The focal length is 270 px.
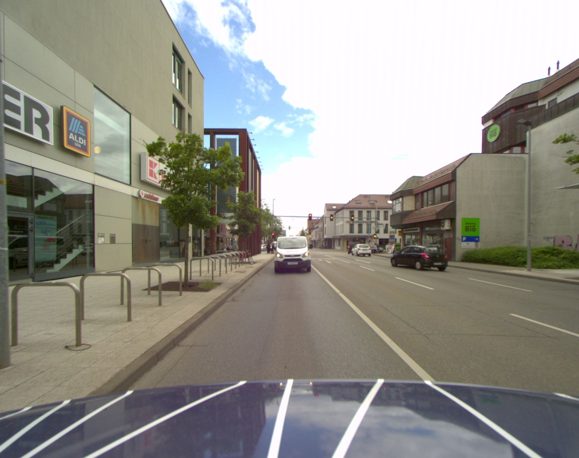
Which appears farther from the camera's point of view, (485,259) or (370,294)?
(485,259)

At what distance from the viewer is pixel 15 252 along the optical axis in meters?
15.1

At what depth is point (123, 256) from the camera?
13.0 meters

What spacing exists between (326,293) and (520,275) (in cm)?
1121

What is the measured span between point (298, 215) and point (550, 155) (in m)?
28.2

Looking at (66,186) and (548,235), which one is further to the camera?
(548,235)

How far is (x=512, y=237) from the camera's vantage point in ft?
72.5

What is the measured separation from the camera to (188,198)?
8.70 m

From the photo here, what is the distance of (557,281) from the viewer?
11050 millimetres

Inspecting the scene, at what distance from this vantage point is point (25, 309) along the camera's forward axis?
236 inches

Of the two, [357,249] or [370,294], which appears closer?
[370,294]

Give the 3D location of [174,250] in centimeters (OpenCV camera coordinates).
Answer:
(-1133, 218, 2615)

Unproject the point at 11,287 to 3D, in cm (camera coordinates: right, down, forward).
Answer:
(-829, 175, 789)

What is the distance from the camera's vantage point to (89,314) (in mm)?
5674

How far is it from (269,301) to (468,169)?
22439mm

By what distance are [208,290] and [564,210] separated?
82.3 feet

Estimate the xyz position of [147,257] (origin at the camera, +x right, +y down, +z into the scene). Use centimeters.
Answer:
(-813, 167, 1518)

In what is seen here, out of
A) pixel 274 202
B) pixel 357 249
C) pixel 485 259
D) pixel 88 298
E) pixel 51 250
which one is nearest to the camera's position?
pixel 88 298

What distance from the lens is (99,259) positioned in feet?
37.6

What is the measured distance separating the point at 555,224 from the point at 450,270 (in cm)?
1230

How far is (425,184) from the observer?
88.3 ft

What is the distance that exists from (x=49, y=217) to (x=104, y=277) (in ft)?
19.8

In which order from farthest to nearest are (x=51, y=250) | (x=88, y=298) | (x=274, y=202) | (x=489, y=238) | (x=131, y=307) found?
(x=274, y=202), (x=489, y=238), (x=51, y=250), (x=88, y=298), (x=131, y=307)
